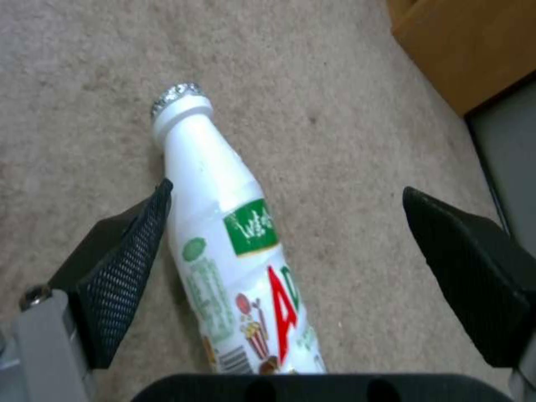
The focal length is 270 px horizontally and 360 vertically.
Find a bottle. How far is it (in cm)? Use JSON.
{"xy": [243, 293], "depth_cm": 11.9}
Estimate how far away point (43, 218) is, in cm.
12.5
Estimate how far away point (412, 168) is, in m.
0.39
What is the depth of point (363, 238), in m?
0.27
